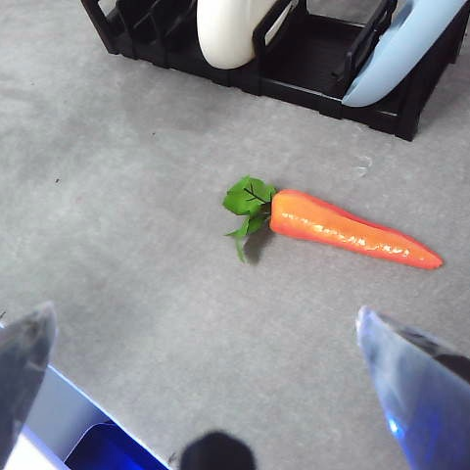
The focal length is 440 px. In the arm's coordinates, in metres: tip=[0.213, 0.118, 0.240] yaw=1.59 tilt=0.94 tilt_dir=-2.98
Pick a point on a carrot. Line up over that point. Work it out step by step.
Carrot: at (297, 214)
Where the gripper would land: (268, 433)
Gap right in the picture: about 0.037 m
Gap up in the picture: about 0.161 m
Picture right, in the arm's axes = (cos(yaw), sin(yaw)) = (cos(1.59), sin(1.59)) = (-0.019, 1.000)
Picture up, in the arm's axes = (-sin(yaw), cos(yaw)) = (-1.000, -0.019)
Move = gap right * picture right + gap up * picture up = 0.037 * (-0.019, 1.000) + 0.161 * (-1.000, -0.019) = (-0.162, 0.034) m
New position = tip + move = (0.213, 0.118) + (-0.162, 0.034) = (0.051, 0.152) m
Distance to move = sqrt((-0.162)^2 + 0.034^2) = 0.166 m
Lined up before moving (within 0.02 m)? 0.166 >= 0.02, so no
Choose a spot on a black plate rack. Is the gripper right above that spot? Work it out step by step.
Black plate rack: at (316, 54)
Where the gripper would land: (268, 433)
Gap right in the picture: about 0.078 m
Gap up in the picture: about 0.376 m
Picture right, in the arm's axes = (cos(yaw), sin(yaw)) = (cos(1.59), sin(1.59)) = (-0.019, 1.000)
Picture up, in the arm's axes = (-sin(yaw), cos(yaw)) = (-1.000, -0.019)
Move = gap right * picture right + gap up * picture up = 0.078 * (-0.019, 1.000) + 0.376 * (-1.000, -0.019) = (-0.377, 0.071) m
New position = tip + move = (0.213, 0.118) + (-0.377, 0.071) = (-0.164, 0.189) m
Distance to move = sqrt((-0.377)^2 + 0.071^2) = 0.384 m
Lined up (within 0.02 m)? 0.384 >= 0.02, so no
